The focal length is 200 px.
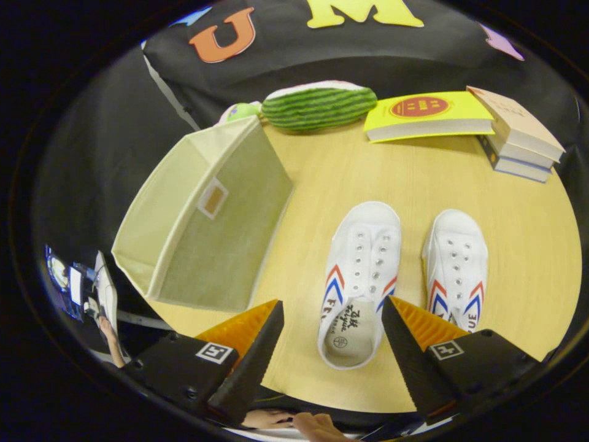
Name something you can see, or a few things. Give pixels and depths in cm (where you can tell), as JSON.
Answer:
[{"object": "round wooden table", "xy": [515, 245]}, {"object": "watermelon-striped cushion", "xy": [319, 105], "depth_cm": 36.5}, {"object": "yellow book", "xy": [426, 115], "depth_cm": 26.4}, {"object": "beige fabric storage box", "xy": [208, 215], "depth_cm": 20.3}]

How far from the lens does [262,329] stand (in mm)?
99

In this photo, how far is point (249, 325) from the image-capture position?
104 millimetres

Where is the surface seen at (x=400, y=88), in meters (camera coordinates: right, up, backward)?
(0.312, 0.507, -0.426)

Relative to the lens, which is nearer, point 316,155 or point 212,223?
point 212,223

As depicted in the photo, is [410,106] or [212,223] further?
[410,106]

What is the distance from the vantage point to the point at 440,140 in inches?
12.64

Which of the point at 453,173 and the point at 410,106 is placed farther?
the point at 410,106

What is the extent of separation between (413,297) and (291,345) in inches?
7.14

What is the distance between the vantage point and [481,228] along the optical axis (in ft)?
0.66

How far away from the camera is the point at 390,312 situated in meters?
0.11

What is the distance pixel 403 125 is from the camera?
0.30 m

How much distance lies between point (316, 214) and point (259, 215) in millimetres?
92

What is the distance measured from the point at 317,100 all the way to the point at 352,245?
0.36 metres

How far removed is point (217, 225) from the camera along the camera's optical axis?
0.712 ft

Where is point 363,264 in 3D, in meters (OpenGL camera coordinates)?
(0.075, -0.056, -0.205)

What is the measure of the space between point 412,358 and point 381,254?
0.16 meters

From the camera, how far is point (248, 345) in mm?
82
